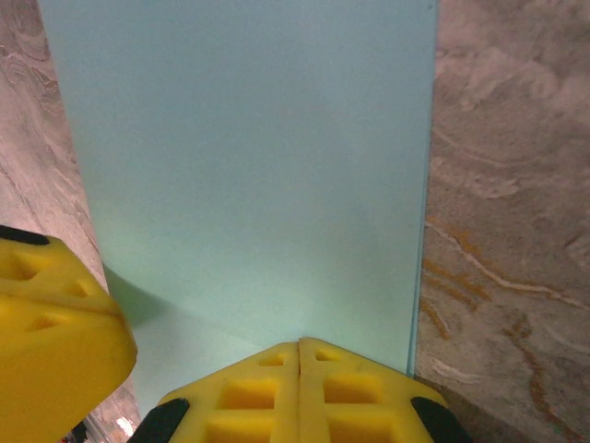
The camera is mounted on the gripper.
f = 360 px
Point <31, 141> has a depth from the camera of 20.2 cm.
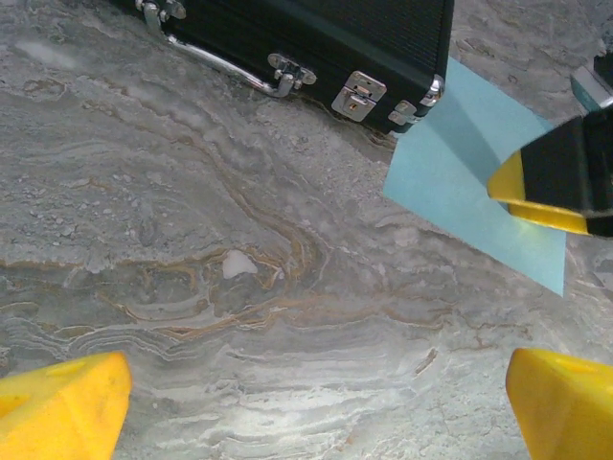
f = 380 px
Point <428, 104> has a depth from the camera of 26.4 cm.
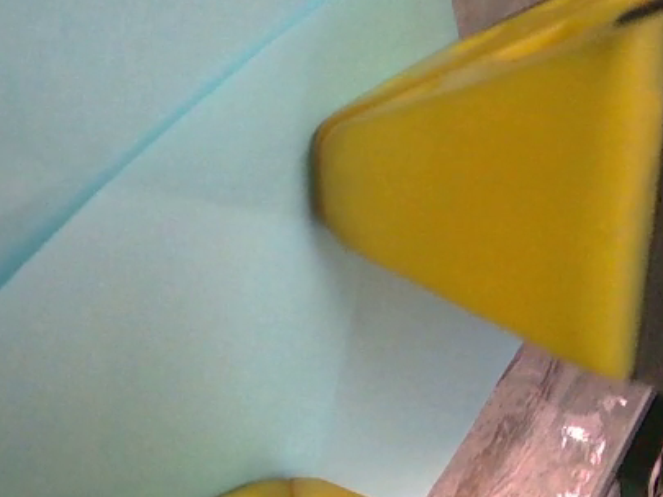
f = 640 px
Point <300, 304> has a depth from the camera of 8.9 cm.
